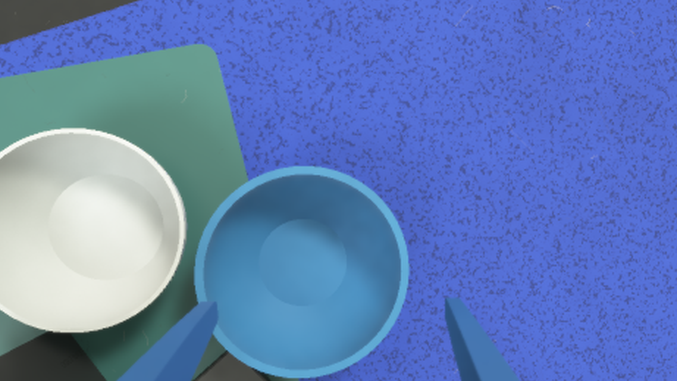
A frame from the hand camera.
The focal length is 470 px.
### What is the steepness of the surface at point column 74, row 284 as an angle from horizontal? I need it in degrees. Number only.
50

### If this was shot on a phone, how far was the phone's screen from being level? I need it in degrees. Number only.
6

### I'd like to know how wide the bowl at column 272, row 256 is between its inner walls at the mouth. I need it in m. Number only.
0.085

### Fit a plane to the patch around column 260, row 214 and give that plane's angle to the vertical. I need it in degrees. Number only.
43

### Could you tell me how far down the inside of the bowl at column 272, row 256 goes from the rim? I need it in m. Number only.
0.036

